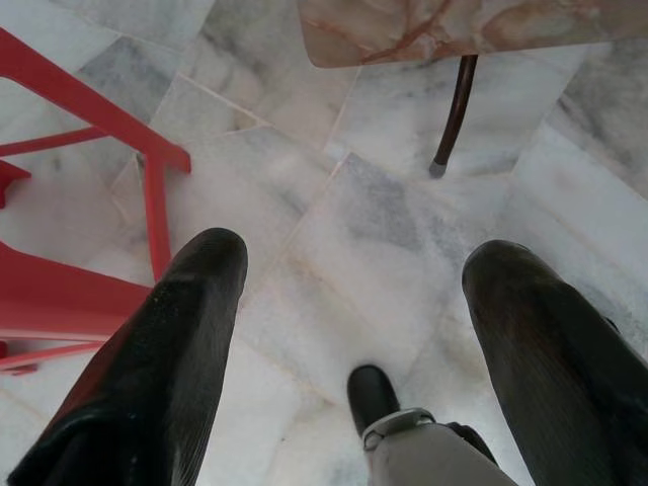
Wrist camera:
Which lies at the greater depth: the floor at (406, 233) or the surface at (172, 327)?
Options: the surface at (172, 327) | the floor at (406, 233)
the floor at (406, 233)
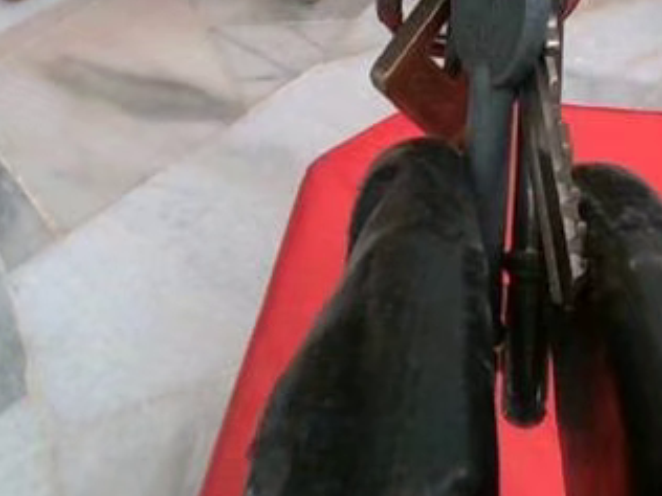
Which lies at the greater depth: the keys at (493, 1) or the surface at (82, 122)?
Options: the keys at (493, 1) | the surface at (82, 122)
the surface at (82, 122)
